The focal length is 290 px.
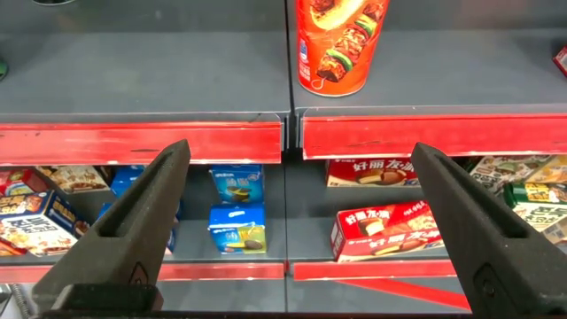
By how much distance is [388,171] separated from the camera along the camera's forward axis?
65.7cm

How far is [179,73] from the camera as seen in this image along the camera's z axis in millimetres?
300

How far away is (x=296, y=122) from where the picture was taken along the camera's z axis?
26.9 centimetres

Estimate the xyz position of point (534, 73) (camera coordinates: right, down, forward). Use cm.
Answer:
(25.5, -8.6, 29.2)

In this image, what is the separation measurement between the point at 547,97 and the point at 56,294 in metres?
0.37

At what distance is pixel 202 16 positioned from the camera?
1.219ft

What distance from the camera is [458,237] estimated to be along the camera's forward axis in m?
0.09

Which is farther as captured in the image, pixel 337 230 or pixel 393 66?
pixel 337 230

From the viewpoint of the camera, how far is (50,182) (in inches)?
25.29

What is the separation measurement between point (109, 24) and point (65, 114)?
16.6 centimetres

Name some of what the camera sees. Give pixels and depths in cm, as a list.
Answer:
- red chip can (341, 44): 23.5 cm

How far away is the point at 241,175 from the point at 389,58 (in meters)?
0.36

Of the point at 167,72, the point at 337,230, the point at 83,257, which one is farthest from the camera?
the point at 337,230

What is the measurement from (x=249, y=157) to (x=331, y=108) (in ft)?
0.29

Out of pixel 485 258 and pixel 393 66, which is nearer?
pixel 485 258

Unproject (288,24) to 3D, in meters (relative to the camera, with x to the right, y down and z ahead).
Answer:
(0.007, -0.169, 0.362)

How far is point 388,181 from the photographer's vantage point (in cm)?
68.1

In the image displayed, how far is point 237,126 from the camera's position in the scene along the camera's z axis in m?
0.26
